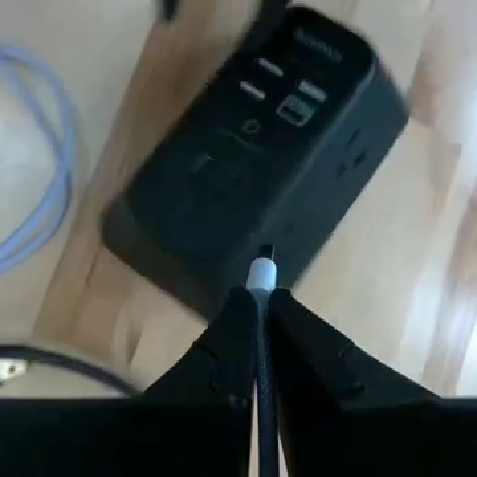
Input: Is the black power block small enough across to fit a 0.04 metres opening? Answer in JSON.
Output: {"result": false}
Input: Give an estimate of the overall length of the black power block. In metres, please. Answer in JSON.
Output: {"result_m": 0.123}
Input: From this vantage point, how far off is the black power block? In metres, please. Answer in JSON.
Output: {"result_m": 0.156}
